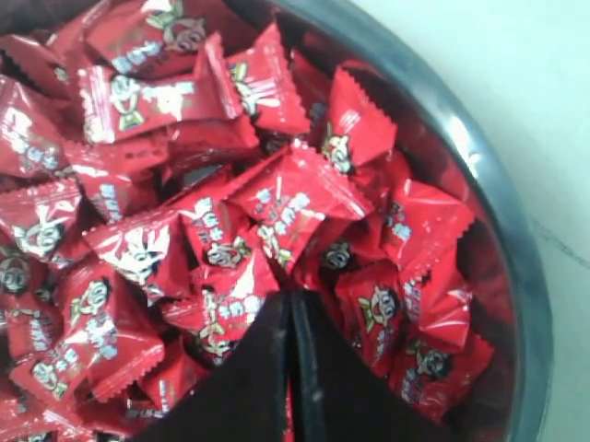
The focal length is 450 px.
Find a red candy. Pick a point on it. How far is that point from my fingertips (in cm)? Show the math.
Where the fingertips would meet: at (291, 321), depth ≈ 12.0 cm
Red candy: at (142, 246), depth ≈ 14.0 cm
Forward = object depth - fingertip depth = 14.0 - 12.0 = 2.0 cm
Right of the fingertips ≈ -4.6 cm
Down from the fingertips ≈ -1.8 cm
Distance = sqrt(forward^2 + right^2 + down^2) = sqrt(2.0^2 + (-4.6)^2 + (-1.8)^2) = 5.3 cm
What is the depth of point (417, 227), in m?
0.12
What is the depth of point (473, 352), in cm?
13.3
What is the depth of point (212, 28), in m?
0.12
